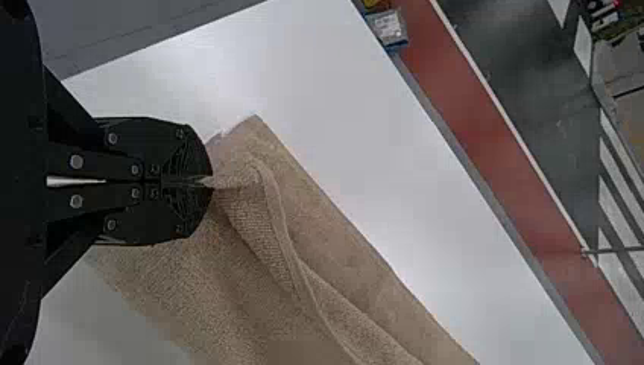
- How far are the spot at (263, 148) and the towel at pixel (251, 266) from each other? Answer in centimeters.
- Approximately 10.6cm
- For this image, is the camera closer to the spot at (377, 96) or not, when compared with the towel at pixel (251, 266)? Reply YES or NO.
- NO
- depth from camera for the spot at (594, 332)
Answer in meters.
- Approximately 2.696m
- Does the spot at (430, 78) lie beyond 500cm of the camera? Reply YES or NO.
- NO
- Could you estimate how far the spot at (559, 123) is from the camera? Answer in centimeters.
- Approximately 361.0cm
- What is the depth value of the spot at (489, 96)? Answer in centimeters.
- Approximately 270.8cm
